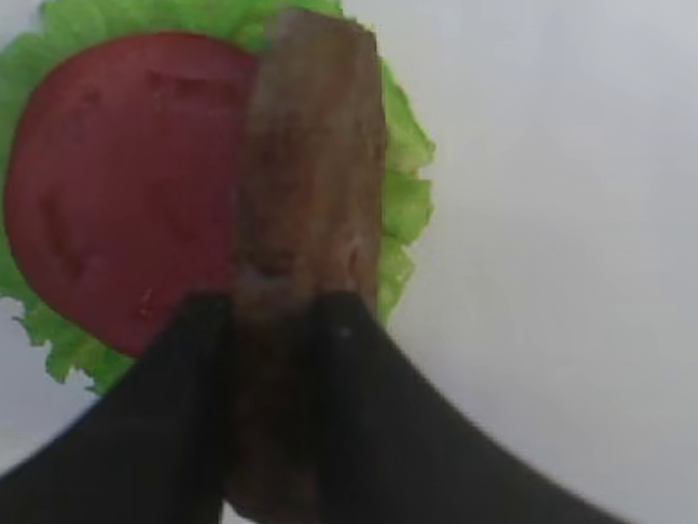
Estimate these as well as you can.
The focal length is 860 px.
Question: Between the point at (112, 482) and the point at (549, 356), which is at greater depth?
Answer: The point at (549, 356).

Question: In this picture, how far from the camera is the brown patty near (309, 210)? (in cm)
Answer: 11.5cm.

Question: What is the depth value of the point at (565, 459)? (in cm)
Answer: 24.6cm.

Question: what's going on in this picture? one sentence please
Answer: a dark gripper is holding a brown, patty-like piece over a red tomato-like slice and some green lettuce on a pale surface.

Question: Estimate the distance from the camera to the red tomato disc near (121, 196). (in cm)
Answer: 21.4cm.

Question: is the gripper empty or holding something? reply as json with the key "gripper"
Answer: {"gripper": "holding something"}

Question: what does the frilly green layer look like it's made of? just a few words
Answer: lettuce, real or imitation

